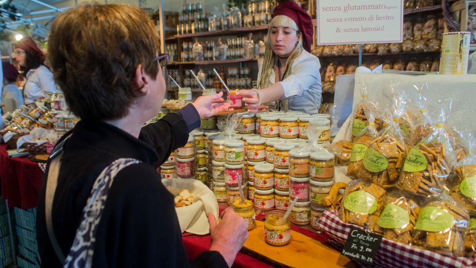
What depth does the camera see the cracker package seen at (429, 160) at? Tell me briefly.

That's 36.7 inches.

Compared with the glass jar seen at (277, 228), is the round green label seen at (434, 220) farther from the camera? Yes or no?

no

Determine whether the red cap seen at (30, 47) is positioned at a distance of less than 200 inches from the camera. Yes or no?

yes

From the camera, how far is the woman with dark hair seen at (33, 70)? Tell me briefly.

It's 128.9 inches away.

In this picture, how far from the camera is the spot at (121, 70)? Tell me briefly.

Depth: 30.8 inches.

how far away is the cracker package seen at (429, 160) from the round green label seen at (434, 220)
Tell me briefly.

About 5.7 inches, straight-line.

